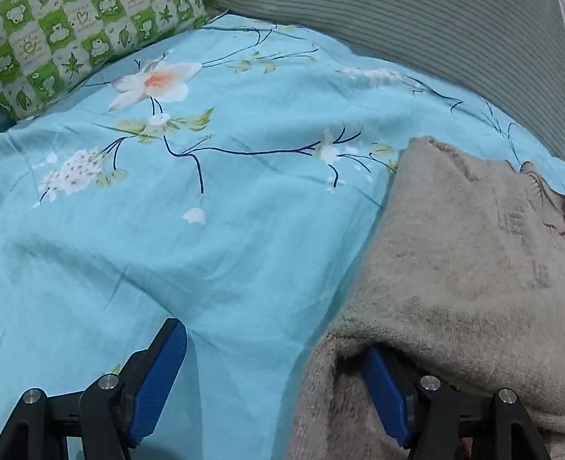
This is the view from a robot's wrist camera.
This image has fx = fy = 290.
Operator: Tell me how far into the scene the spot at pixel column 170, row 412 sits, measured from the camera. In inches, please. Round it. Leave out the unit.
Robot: 4
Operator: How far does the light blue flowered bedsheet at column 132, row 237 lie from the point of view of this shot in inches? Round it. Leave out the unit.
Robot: 6
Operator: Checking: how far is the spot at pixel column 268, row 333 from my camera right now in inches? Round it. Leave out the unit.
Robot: 5
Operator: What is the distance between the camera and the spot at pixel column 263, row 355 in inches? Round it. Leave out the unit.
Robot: 5
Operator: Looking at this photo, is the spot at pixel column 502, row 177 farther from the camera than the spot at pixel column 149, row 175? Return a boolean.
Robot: true
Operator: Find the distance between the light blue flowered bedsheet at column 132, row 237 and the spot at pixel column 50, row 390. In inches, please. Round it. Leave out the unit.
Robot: 4
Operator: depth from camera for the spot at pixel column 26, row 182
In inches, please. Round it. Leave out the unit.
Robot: 7
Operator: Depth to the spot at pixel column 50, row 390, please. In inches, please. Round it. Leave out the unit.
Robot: 3
